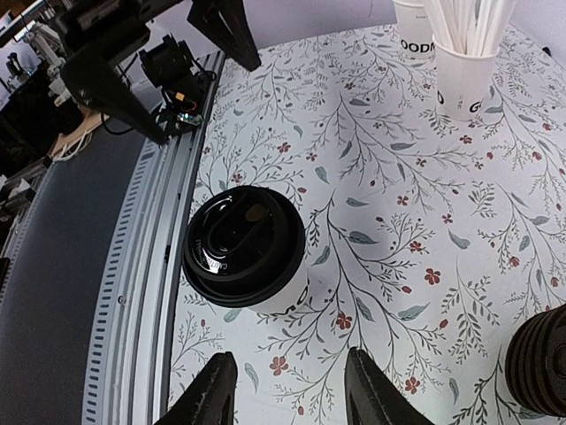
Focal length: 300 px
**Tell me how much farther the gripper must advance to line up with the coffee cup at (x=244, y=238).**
10.3 cm

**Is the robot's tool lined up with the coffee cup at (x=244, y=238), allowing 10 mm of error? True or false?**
False

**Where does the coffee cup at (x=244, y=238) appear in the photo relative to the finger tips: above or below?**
Above

